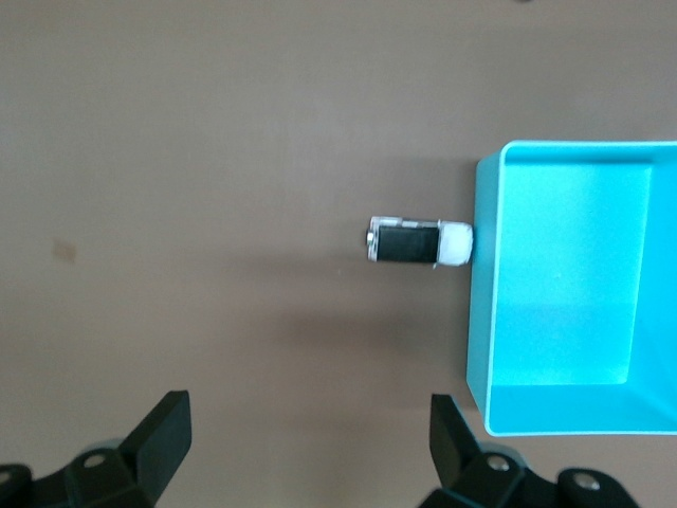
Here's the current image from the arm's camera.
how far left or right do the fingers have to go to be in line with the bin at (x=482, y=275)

17.7 centimetres to the right.

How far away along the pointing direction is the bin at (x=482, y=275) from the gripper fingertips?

30.7 centimetres.

